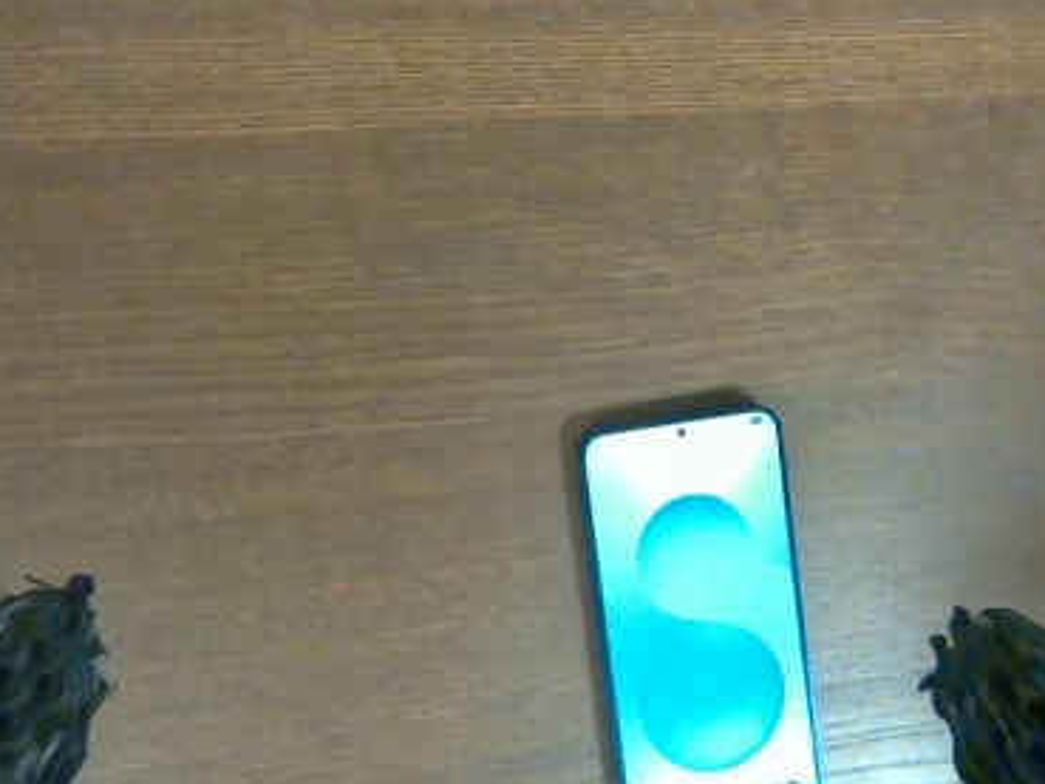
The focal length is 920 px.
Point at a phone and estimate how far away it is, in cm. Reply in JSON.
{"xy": [689, 522], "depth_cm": 32.9}
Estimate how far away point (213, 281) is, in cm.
31.1
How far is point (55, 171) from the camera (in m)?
0.30
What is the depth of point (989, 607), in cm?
36.1
